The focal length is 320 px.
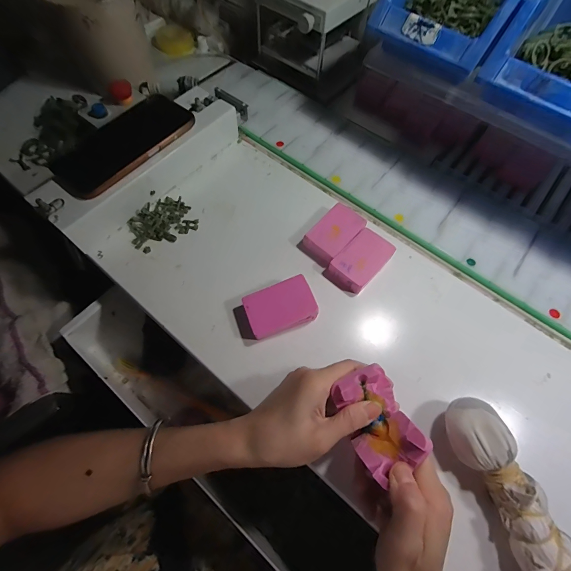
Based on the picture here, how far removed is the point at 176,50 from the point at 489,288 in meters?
0.64

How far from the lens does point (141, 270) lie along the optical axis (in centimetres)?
35.4

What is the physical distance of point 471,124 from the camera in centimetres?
44.3

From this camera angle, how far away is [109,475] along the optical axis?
24.7 centimetres

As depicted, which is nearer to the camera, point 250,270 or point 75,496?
point 75,496

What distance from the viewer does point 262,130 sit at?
44.8 cm

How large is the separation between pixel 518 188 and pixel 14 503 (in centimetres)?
61.7

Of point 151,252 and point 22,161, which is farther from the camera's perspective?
point 22,161

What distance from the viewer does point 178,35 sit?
1.845ft

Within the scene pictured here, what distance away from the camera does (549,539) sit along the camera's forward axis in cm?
22.9

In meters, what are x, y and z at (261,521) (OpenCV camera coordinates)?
(-0.026, 0.250, 0.336)

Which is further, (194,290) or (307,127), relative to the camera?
(307,127)

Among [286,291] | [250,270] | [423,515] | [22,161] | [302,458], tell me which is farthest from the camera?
[22,161]

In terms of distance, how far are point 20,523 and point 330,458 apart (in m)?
0.24

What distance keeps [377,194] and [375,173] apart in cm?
3.5

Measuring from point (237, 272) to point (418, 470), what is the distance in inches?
9.59

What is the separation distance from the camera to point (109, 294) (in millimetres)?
392

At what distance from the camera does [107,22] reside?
0.40 meters

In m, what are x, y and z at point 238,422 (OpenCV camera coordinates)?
(-0.037, 0.108, 0.249)

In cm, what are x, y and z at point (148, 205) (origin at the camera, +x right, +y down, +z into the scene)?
(-16.7, -9.8, 38.7)

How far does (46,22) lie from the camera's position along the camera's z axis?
48.3 centimetres

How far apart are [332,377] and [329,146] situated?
32.5 centimetres

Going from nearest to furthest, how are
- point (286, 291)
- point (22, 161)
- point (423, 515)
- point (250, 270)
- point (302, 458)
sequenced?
point (423, 515) < point (302, 458) < point (286, 291) < point (250, 270) < point (22, 161)
